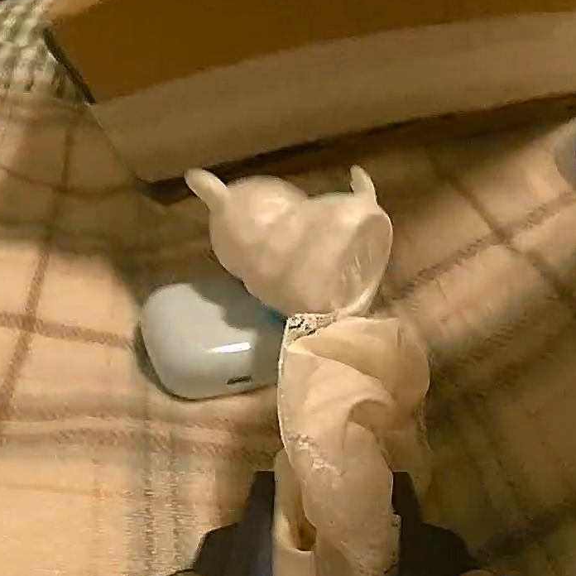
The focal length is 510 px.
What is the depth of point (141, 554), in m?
0.104
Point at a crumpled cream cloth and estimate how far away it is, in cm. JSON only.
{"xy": [340, 456], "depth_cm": 10.3}
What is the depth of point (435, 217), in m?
0.185
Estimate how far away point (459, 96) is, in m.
0.179
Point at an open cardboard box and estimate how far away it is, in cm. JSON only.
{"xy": [348, 17], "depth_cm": 14.4}
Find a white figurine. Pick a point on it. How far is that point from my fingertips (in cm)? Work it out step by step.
Where the fingertips would meet: at (327, 492), depth ≈ 13.1 cm
White figurine: at (299, 249), depth ≈ 14.9 cm
Forward = object depth - fingertip depth = 14.9 - 13.1 = 1.8 cm
Right of the fingertips ≈ -0.9 cm
Down from the fingertips ≈ -6.7 cm
Straight-line distance = √(forward² + right² + down²) = √(1.8² + (-0.9)² + (-6.7)²) = 7.0 cm
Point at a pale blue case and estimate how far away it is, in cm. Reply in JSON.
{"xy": [204, 348], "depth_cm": 15.8}
